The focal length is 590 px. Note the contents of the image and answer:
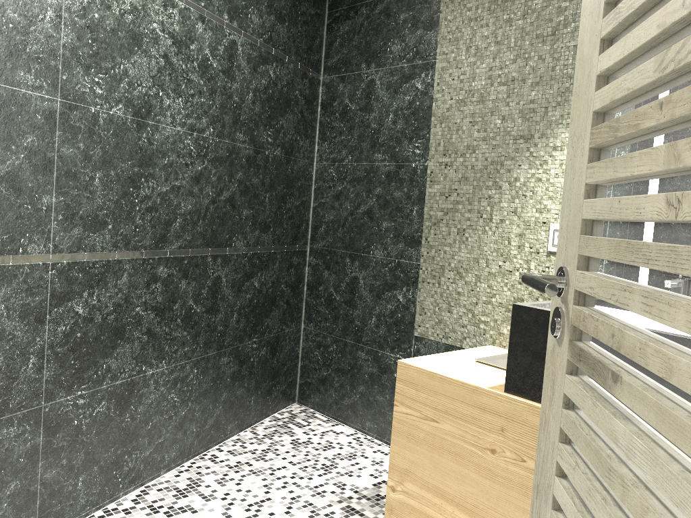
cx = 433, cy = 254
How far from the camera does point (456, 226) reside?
3.09 m

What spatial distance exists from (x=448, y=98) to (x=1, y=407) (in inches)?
92.2

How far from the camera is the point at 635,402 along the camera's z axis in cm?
80

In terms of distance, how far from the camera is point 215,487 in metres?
2.73

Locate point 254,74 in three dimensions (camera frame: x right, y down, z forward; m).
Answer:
(-0.96, -0.97, 3.17)

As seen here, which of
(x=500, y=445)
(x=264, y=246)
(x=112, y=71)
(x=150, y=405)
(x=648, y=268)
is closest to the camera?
(x=648, y=268)

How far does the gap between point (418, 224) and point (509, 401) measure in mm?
1425

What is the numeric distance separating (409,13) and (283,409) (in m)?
2.57

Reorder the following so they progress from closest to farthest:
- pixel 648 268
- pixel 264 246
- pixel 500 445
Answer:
pixel 648 268 → pixel 500 445 → pixel 264 246

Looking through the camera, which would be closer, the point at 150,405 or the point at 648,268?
the point at 648,268

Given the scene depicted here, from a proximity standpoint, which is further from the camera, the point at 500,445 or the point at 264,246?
the point at 264,246

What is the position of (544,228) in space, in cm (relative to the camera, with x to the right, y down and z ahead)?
(51, -12, 273)

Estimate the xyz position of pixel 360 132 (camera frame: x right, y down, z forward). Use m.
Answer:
(-0.45, -0.75, 3.62)

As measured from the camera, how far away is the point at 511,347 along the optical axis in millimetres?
2099

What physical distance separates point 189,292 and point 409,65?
171 centimetres

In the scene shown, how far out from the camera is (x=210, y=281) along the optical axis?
2.99 metres

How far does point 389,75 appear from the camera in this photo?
346cm

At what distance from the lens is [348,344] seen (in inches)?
144

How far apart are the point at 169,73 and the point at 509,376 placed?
1.93 m

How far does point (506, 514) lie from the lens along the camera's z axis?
207 cm

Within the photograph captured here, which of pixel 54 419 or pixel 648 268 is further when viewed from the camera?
pixel 54 419

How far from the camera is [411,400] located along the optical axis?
2396 millimetres

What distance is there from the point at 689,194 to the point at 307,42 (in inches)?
134
